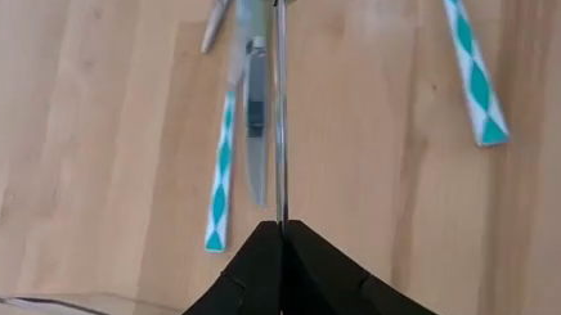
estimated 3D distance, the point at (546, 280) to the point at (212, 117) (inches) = 9.2
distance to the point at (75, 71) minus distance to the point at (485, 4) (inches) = 4.7
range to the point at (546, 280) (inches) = 9.1
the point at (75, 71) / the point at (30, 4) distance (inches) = 4.8
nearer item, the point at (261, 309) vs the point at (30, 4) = point at (261, 309)
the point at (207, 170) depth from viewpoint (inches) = 12.5
